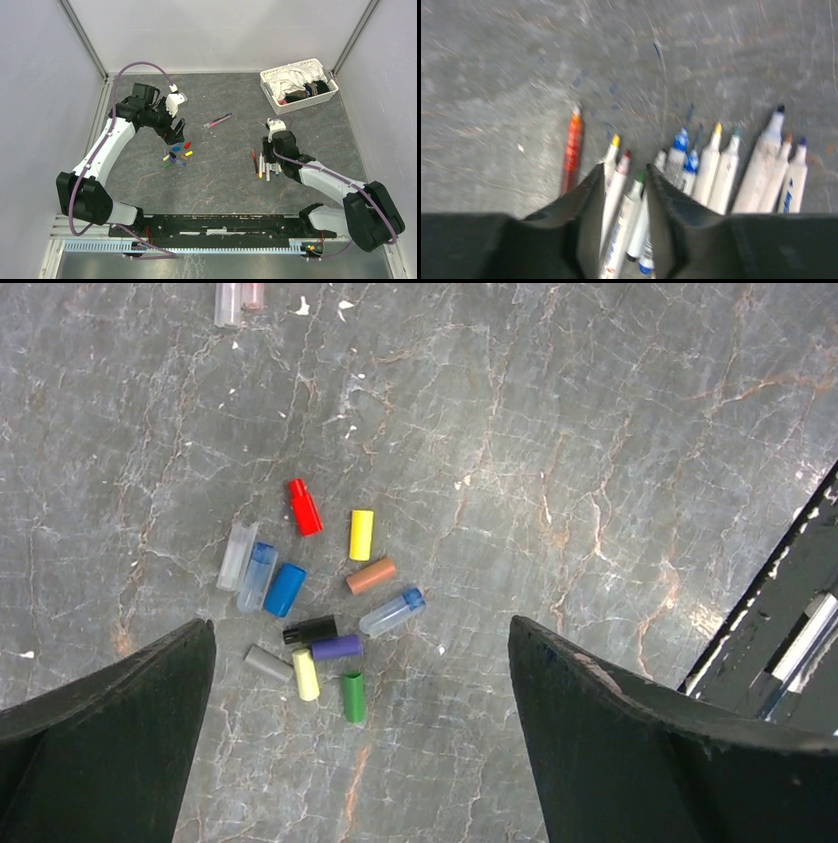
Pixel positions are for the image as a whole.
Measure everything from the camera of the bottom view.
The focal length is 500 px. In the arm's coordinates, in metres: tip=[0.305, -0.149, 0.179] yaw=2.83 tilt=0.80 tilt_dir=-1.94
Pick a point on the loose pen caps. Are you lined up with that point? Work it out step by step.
Loose pen caps: pixel (312, 632)
Going straight down, the gripper lands at: (347, 570)
Offset right in the picture ≈ -0.022 m
Offset up in the picture ≈ -0.036 m
Picture right, in the arm's axes = (cos(yaw), sin(yaw)) = (cos(2.83), sin(2.83)) = (-0.952, 0.307)
Picture up, in the arm's axes = (-sin(yaw), cos(yaw)) = (-0.307, -0.952)
Move = offset right × picture right + offset up × picture up = -0.022 × (-0.952, 0.307) + (-0.036) × (-0.307, -0.952) = (0.032, 0.028) m
Target = tip + move = (0.305, -0.149) + (0.032, 0.028) = (0.337, -0.121) m
Distance to move = √(0.032² + 0.028²) = 0.043 m
Lined up (within 0.02 m)? 0.043 ≥ 0.02, so no
